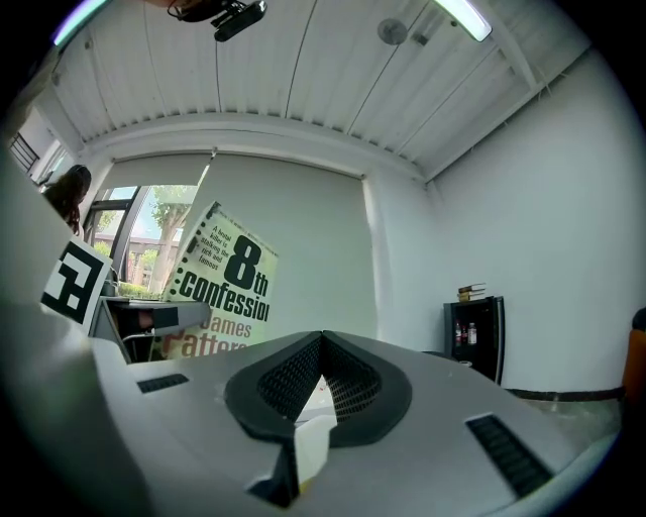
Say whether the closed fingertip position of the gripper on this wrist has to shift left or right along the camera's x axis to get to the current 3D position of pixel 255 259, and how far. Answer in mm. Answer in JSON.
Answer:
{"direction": "left", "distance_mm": 115}

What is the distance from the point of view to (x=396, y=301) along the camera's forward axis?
1.16 m

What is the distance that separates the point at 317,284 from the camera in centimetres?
118.3

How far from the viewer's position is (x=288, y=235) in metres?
1.24

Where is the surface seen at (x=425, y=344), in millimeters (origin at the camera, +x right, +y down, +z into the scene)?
(941, 813, 1136)

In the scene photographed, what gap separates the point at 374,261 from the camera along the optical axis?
1410 mm

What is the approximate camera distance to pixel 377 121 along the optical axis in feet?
4.30

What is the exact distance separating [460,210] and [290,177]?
2.04 m

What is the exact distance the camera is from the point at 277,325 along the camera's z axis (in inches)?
39.50

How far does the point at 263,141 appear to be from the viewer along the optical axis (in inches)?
51.07

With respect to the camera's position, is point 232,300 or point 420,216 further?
point 420,216

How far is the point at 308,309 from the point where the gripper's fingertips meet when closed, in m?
1.06

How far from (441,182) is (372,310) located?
1.98 metres

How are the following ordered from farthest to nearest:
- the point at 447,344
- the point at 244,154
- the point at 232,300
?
the point at 244,154 → the point at 447,344 → the point at 232,300

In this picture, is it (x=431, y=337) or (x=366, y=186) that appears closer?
(x=431, y=337)

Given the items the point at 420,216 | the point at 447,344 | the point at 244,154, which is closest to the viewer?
the point at 447,344

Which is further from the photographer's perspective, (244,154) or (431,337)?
(244,154)

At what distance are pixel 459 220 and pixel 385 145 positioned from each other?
131.6 cm

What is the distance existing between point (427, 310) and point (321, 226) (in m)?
1.29

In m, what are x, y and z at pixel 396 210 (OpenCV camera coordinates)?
(0.771, -0.487, 1.489)

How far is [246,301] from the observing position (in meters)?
0.24

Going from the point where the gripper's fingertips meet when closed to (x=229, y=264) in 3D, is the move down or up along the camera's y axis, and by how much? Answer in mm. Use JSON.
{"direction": "up", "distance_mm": 41}

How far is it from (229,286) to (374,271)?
52.14 inches

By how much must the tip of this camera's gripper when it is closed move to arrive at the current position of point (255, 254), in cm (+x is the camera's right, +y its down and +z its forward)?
(-11.5, -5.6, 15.7)

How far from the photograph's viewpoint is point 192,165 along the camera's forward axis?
1146mm

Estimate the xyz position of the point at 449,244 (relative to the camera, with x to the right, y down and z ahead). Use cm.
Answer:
(157.9, -14.6, 158.6)

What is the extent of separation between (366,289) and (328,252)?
465 mm
